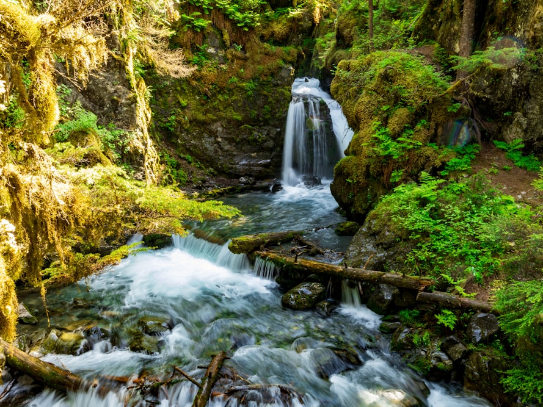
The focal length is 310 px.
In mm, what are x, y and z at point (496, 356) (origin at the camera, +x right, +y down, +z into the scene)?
(3143, 2128, 4329)

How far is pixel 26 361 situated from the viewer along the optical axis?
13.9ft

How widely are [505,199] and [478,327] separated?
9.72ft

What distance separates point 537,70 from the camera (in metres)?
7.46

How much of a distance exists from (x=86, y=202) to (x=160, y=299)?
14.2 feet

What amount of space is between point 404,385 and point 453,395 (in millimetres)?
671

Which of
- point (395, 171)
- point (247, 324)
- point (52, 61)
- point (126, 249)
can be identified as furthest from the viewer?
point (395, 171)

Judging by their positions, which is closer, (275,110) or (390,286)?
(390,286)

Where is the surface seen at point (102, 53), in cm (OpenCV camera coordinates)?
(-181, -161, 338)

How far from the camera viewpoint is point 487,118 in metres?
8.30

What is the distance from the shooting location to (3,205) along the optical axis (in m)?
2.54

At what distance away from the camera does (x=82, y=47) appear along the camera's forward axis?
2.99 meters

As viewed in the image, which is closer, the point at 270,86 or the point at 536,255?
the point at 536,255

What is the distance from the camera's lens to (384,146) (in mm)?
8272

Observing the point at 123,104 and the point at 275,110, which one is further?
the point at 275,110

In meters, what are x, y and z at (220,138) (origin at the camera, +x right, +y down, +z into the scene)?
(-2.43, -3.14, 15.07)

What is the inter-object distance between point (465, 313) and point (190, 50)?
14.5 meters

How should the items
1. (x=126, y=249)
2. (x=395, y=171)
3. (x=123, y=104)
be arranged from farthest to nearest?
(x=123, y=104) → (x=395, y=171) → (x=126, y=249)

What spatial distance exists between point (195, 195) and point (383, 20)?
38.4ft

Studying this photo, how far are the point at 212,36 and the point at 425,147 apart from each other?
11500 mm

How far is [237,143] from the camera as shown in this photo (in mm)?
15237

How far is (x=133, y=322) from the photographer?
20.3 feet

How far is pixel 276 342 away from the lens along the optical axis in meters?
5.83
